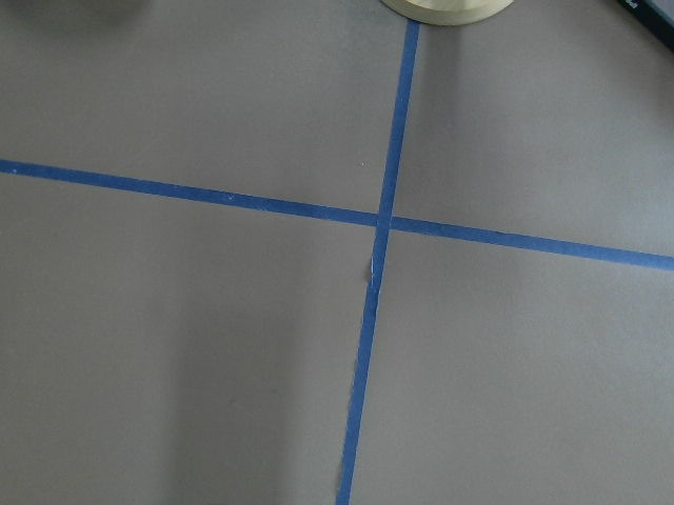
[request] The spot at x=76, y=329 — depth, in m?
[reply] Somewhere near 0.367 m.
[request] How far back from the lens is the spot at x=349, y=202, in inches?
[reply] Roughly 14.5 in from the viewpoint.
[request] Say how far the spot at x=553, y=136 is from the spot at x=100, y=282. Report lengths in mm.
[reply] I get 361 mm.
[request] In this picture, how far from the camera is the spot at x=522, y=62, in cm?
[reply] Maybe 37.3 cm.
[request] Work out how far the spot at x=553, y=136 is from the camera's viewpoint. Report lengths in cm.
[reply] The spot at x=553, y=136 sits about 37.0 cm away.
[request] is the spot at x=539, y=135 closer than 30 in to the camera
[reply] yep
